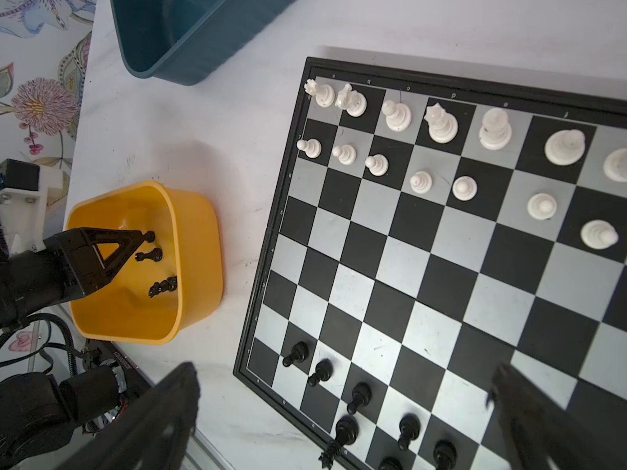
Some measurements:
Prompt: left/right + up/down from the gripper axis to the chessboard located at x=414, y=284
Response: To line the gripper up with the chessboard located at x=414, y=284 in its own frame, it should move 5.9 cm to the right and 6.9 cm down.

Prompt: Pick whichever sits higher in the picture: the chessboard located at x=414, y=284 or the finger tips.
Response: The chessboard located at x=414, y=284 is higher in the picture.

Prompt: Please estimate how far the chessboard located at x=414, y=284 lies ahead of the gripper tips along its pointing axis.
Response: 12.3 cm.

